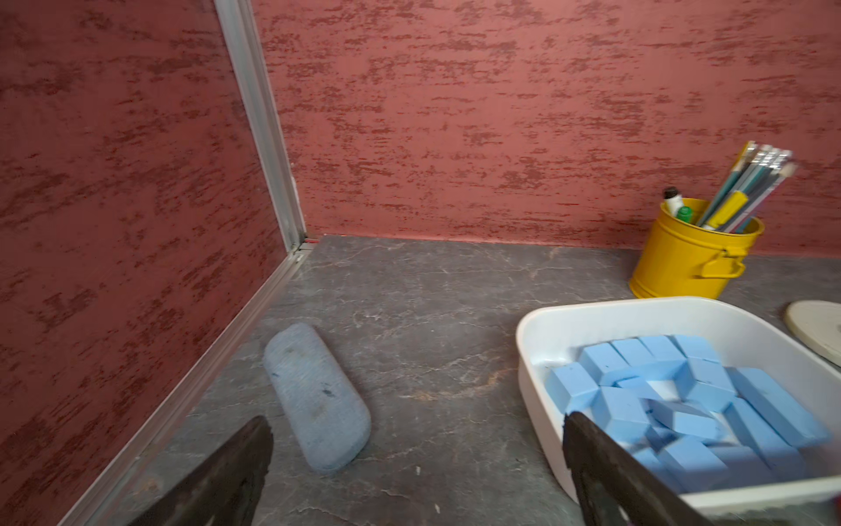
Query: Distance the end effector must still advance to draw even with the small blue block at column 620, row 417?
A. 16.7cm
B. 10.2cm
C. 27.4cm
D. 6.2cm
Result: B. 10.2cm
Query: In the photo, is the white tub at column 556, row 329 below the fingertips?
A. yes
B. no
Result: B. no
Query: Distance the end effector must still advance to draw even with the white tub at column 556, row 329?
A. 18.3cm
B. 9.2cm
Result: A. 18.3cm
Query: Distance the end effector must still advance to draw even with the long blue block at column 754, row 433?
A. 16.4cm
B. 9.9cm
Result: B. 9.9cm
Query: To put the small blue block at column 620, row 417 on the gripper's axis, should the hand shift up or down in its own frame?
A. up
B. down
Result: B. down
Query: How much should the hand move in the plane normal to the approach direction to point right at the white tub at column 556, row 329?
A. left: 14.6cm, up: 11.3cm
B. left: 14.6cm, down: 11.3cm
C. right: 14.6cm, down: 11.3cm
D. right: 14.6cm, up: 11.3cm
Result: C. right: 14.6cm, down: 11.3cm
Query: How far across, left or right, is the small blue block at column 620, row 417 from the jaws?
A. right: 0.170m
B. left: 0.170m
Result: A. right: 0.170m
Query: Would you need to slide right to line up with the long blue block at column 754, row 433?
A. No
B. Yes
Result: B. Yes
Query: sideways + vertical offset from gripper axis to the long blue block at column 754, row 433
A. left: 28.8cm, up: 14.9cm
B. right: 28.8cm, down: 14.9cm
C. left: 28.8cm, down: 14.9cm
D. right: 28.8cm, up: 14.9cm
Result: B. right: 28.8cm, down: 14.9cm
